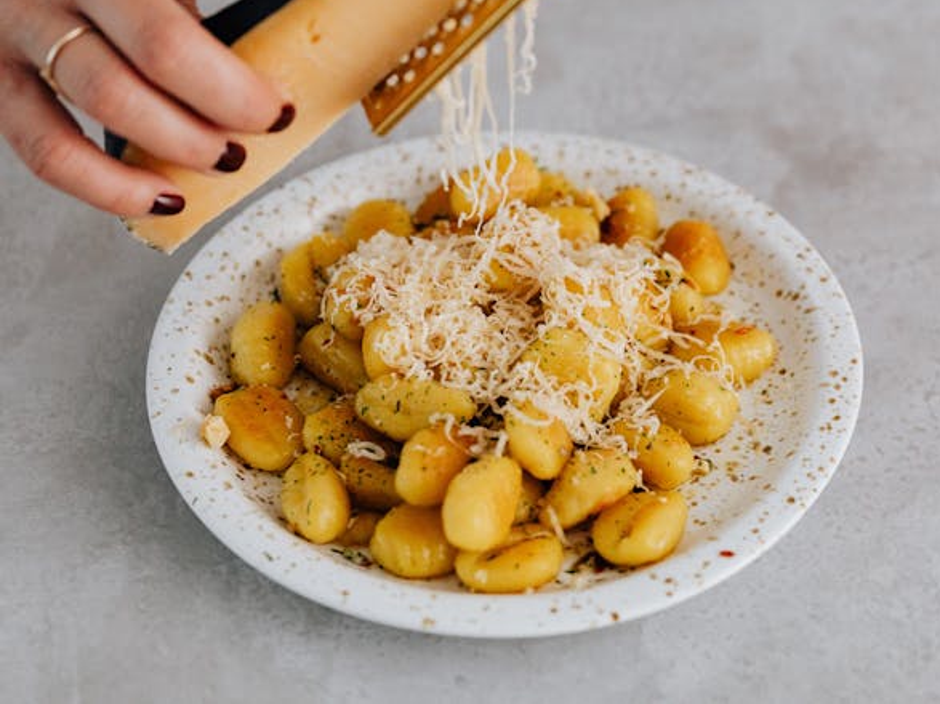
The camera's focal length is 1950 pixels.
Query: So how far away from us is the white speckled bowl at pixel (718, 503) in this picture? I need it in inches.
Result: Depth: 22.8 in.
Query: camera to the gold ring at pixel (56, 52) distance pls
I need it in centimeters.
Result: 52.3 cm from the camera.
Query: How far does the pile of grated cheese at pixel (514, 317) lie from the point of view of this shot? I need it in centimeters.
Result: I'd say 60.6 cm.
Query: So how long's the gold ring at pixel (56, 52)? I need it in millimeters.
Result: About 19 mm.
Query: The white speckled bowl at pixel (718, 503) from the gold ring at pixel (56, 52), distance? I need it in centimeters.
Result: Somewhere around 22.8 cm.
